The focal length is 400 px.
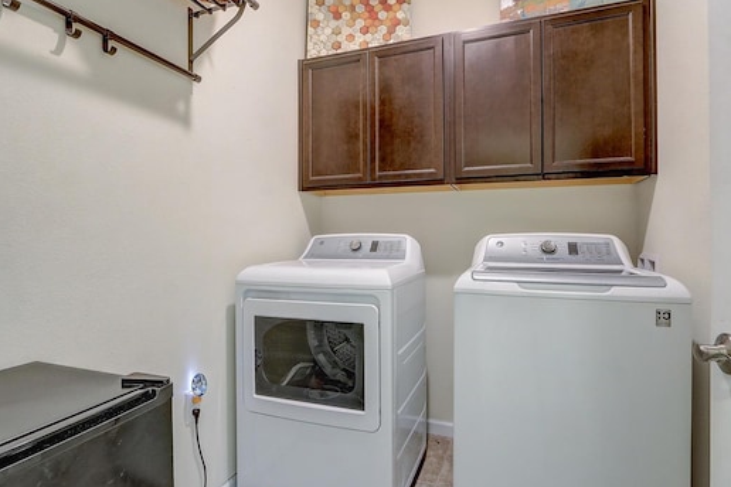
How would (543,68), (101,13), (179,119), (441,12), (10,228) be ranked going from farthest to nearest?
(441,12), (543,68), (179,119), (101,13), (10,228)

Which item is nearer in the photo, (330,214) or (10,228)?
(10,228)

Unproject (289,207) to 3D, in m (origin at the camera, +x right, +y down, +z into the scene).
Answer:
(-0.45, -0.21, 2.31)

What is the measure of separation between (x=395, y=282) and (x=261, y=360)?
26.9 inches

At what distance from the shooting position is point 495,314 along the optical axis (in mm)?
1405

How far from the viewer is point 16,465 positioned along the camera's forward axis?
57 centimetres

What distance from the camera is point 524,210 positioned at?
2301 millimetres

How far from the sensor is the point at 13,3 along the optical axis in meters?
0.97

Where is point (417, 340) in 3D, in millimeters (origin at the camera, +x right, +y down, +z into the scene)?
(260, 493, 2047)

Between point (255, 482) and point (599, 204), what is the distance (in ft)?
7.21

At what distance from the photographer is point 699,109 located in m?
1.35

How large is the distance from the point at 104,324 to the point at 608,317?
63.5 inches

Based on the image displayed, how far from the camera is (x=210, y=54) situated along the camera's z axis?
5.45 feet

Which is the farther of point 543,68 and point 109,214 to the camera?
point 543,68

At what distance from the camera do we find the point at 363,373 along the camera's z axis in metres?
1.58

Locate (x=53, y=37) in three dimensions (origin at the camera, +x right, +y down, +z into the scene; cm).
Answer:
(-89, -59, 108)

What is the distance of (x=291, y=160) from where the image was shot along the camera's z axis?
2.32 m

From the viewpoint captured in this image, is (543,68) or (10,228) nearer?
(10,228)

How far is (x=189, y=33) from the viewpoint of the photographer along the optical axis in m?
1.54

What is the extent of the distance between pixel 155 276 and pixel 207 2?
3.45ft

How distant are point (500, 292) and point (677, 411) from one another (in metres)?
0.62

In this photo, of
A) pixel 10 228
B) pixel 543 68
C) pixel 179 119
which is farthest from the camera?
pixel 543 68

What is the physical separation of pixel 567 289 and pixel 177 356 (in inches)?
56.5
